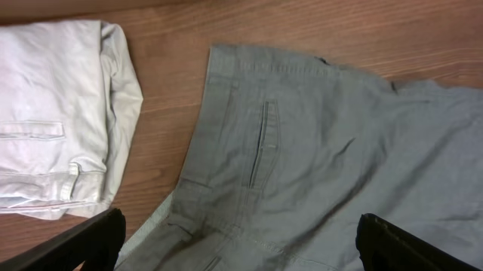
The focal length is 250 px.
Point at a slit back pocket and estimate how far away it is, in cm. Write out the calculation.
Location: (269, 136)
Endpoints: (259, 189), (275, 100)
Size in pixels = sqrt((275 - 259)**2 + (189 - 100)**2) = 90 px
Real size ~ 13.7 cm
Distance = focal length * real size / size in pixels = 250 * 13.7 / 90 = 38.1 cm
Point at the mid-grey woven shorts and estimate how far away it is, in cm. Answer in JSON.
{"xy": [327, 145], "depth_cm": 37.2}
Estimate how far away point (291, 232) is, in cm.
36.3
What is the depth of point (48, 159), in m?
0.324
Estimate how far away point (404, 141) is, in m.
0.375
